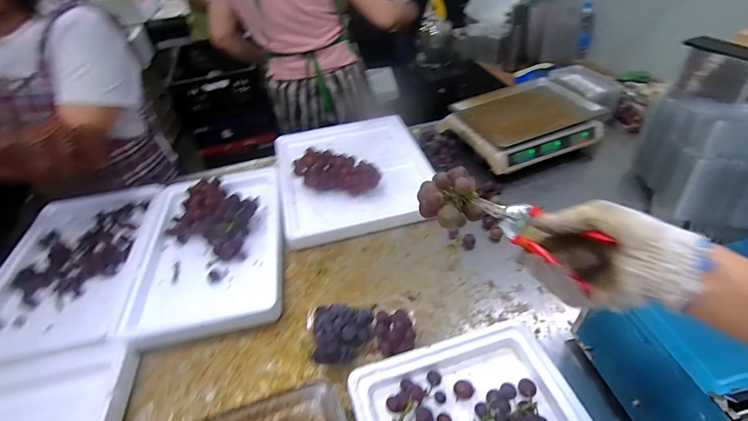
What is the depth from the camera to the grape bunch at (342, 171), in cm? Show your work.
Edges: (292, 165), (380, 179)
Actual size parallel to the image plane ≈ 22.0 cm
Apparent size = √((380 - 292)² + (179 - 165)²) = 89 px
Focal length ≈ 370 px
Distance = focal length × actual size / apparent size = 370 × 22.0 / 89 = 91.5 cm
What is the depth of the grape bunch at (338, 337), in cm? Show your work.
Edges: (311, 330), (372, 330)
Actual size parallel to the image plane ≈ 10.1 cm
Apparent size = 372 - 311 = 61 px
Distance = focal length × actual size / apparent size = 370 × 10.1 / 61 = 61.3 cm
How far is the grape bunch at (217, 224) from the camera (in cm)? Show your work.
Edges: (172, 218), (245, 256)
Actual size parallel to the image plane ≈ 18.9 cm
Apparent size = √((245 - 172)² + (256 - 218)²) = 82 px
Distance = focal length × actual size / apparent size = 370 × 18.9 / 82 = 85.3 cm
